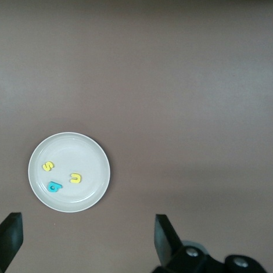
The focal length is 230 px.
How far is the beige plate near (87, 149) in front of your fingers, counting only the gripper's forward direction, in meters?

0.392 meters

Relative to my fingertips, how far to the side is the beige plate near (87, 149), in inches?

1.2 inches to the left

